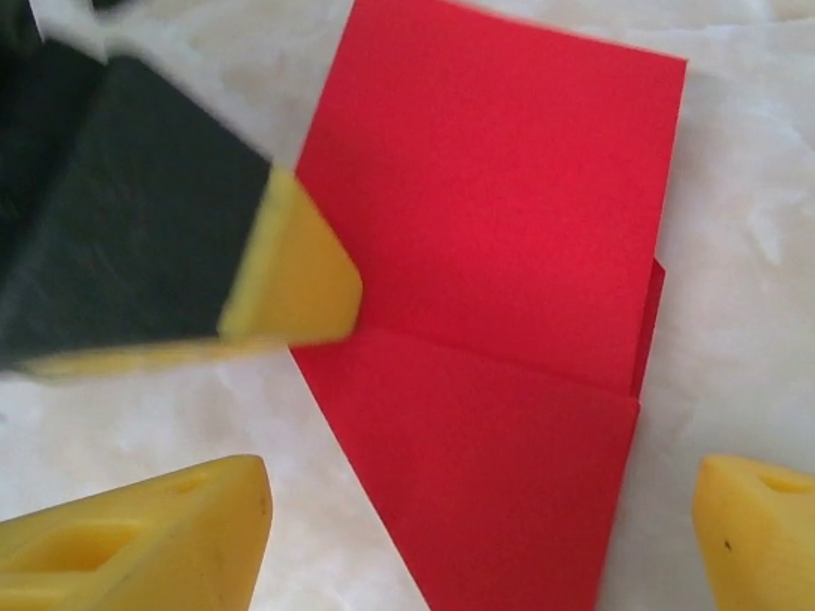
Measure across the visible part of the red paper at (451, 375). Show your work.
Real size ≈ 16.5 cm
Edge pixels: (414, 579), (517, 22)
Apparent size = √((517 - 414)² + (579 - 22)²) = 566 px
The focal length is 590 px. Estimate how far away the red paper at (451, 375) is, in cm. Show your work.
Depth = focal length × real size / apparent size = 590 × 16.5 / 566 = 17.2 cm
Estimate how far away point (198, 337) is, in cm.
9.4
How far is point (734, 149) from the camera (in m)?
0.185
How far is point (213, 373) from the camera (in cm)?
19.3
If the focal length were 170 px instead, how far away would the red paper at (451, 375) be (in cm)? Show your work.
Depth = focal length × real size / apparent size = 170 × 16.5 / 566 = 5.0 cm
